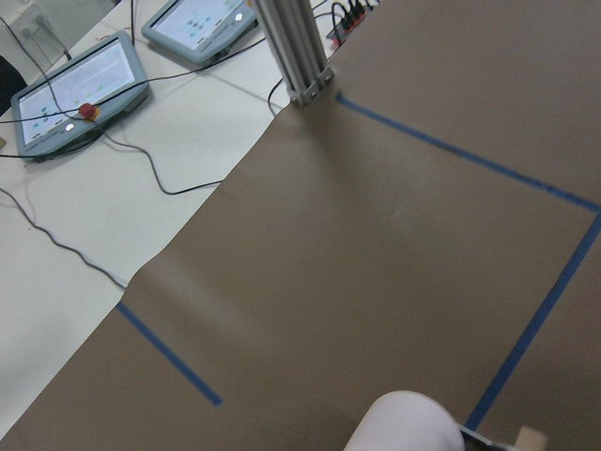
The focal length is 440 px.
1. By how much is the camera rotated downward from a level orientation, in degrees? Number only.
60
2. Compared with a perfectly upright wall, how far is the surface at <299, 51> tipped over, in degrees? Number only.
1
